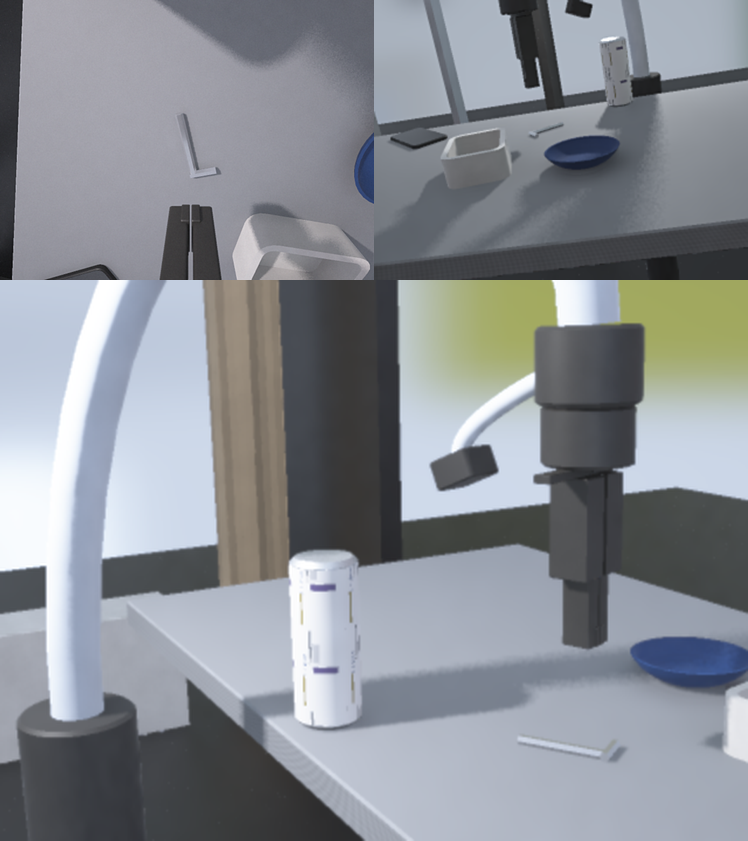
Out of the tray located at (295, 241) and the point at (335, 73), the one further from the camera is the tray located at (295, 241).
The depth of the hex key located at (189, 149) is 20.1 centimetres.
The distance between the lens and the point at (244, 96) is 18.6 centimetres.
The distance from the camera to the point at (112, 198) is 23.6 centimetres.
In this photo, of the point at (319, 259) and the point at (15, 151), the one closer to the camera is the point at (319, 259).
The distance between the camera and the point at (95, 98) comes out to 19.0 centimetres.
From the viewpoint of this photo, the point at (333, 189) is 22.4 centimetres away.
